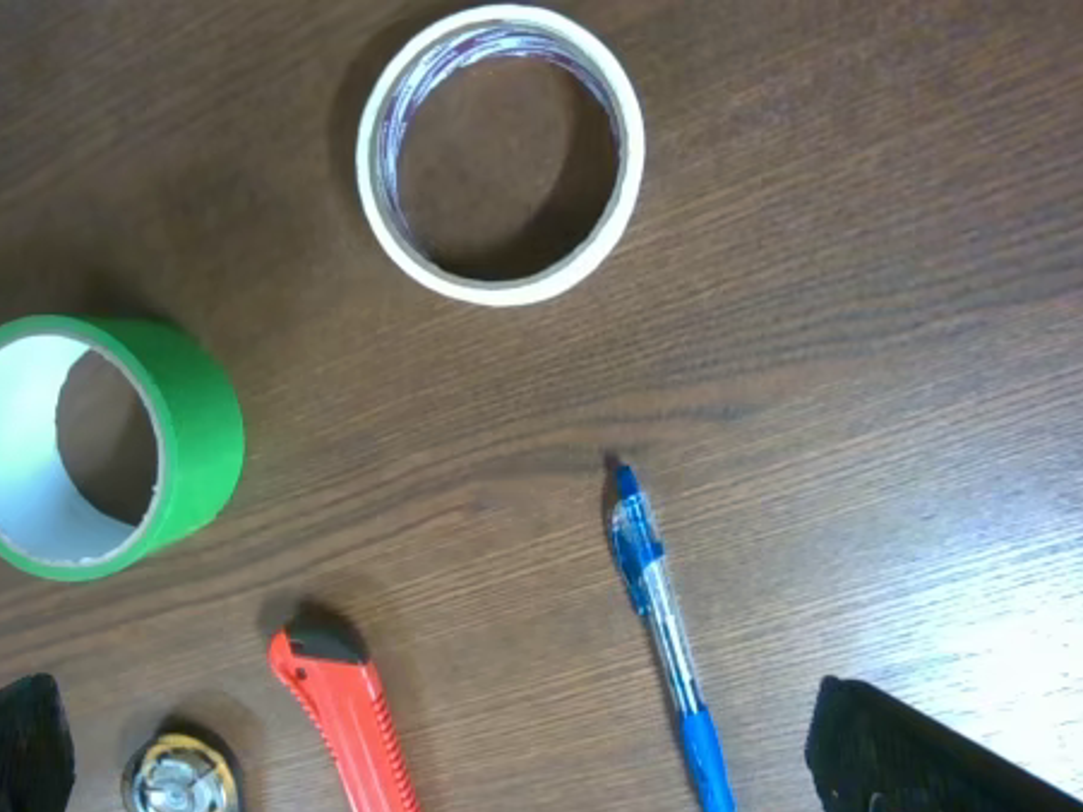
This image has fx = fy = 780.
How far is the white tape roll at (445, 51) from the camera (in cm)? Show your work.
Physical size: about 8.9 cm
Edge pixels: (356, 154), (642, 154)
Apparent size = 642 - 356 = 286 px
Distance = focal length * physical size / apparent size = 780 * 8.9 / 286 = 24.3 cm
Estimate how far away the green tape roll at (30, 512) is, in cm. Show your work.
Physical size: about 8.5 cm
Edge pixels: (92, 320), (92, 577)
Apparent size = 577 - 320 = 257 px
Distance = focal length * physical size / apparent size = 780 * 8.5 / 257 = 25.8 cm
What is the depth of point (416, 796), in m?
0.30
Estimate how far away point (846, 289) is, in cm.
24.9
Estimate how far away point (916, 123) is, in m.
0.24
